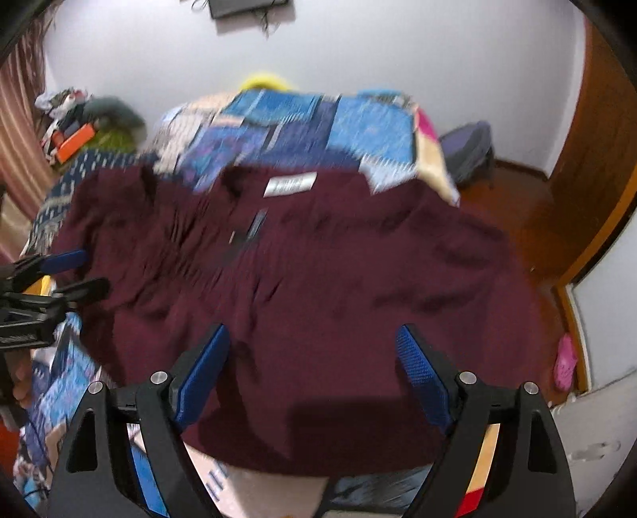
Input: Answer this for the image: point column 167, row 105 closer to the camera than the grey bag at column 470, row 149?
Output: No
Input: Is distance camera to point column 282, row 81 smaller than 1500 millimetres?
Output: Yes
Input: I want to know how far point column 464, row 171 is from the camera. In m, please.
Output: 1.024 metres
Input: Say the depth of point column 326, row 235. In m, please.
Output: 0.218 metres
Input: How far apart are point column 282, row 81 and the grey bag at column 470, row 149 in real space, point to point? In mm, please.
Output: 1066 millimetres
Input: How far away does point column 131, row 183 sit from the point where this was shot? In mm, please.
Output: 219 millimetres
